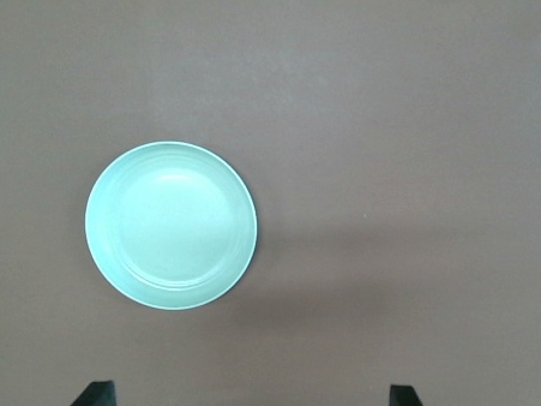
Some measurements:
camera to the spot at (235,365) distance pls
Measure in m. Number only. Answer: 0.587
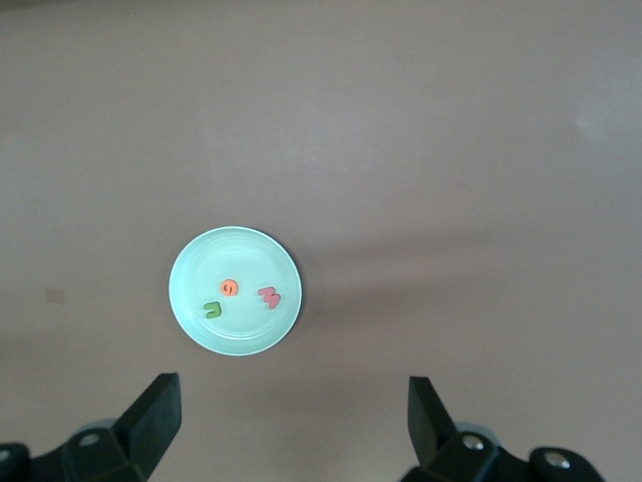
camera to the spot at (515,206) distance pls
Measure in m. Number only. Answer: 0.575
